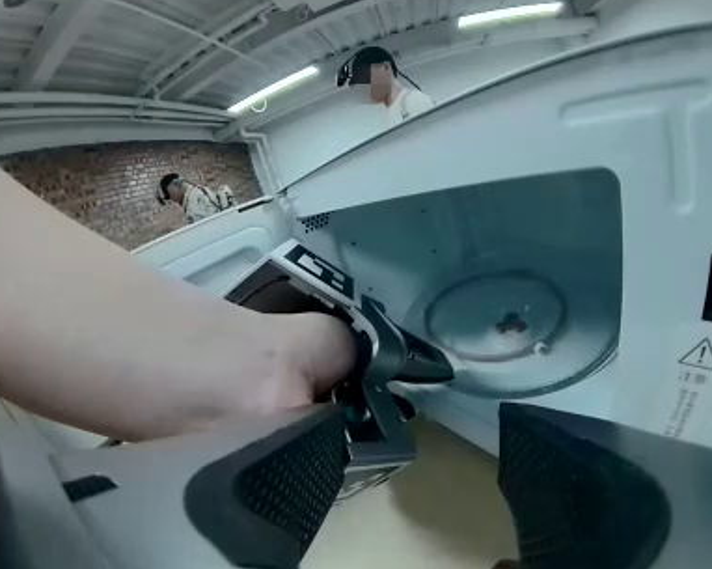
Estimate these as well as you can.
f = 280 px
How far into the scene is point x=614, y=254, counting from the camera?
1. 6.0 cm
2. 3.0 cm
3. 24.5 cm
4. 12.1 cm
3

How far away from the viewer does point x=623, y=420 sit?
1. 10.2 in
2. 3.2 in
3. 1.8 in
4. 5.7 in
2

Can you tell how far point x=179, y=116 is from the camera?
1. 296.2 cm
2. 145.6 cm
1

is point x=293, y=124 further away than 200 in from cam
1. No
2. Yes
1

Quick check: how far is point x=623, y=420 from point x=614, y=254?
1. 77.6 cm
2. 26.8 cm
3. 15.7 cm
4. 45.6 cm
2

